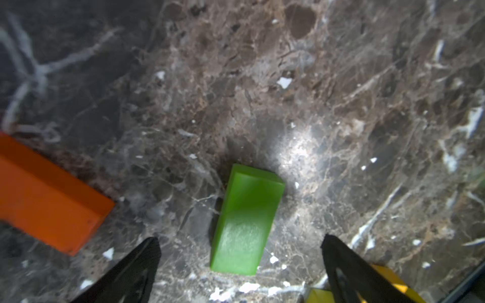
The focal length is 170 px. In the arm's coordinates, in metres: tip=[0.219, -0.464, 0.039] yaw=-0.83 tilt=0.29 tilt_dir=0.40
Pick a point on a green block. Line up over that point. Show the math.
Green block: pixel (248, 223)
Going straight down, the gripper lands at: (238, 238)
Error right in the picture: about 0.007 m
Error up in the picture: about 0.009 m
Picture right, in the arm's axes = (cos(yaw), sin(yaw)) = (cos(-0.83), sin(-0.83)) = (0.675, -0.738)
Picture up, in the arm's axes = (-sin(yaw), cos(yaw)) = (0.738, 0.675)
Move = error right * picture right + error up * picture up = 0.007 * (0.675, -0.738) + 0.009 * (0.738, 0.675) = (0.011, 0.001) m
Goal = tip + move = (0.219, -0.464) + (0.011, 0.001) = (0.230, -0.463) m
Distance to move = sqrt(0.011^2 + 0.001^2) = 0.011 m
Already lined up (within 0.02 m)? 0.011 < 0.02, so yes
